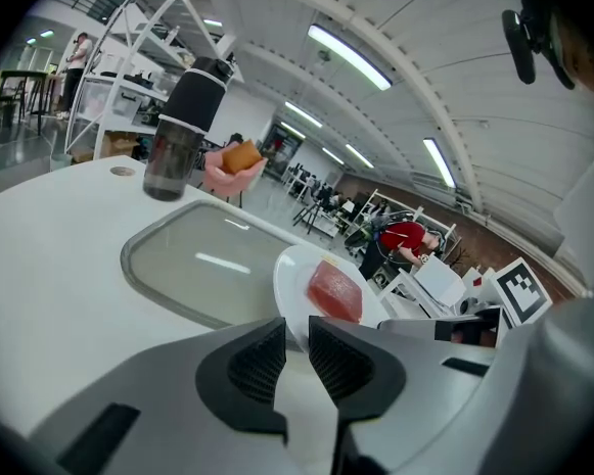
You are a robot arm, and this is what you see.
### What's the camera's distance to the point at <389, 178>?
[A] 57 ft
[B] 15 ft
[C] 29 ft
[B] 15 ft

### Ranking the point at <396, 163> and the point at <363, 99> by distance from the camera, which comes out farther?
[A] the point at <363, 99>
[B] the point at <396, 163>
[B] the point at <396, 163>

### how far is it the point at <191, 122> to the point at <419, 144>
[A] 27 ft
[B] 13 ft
[B] 13 ft

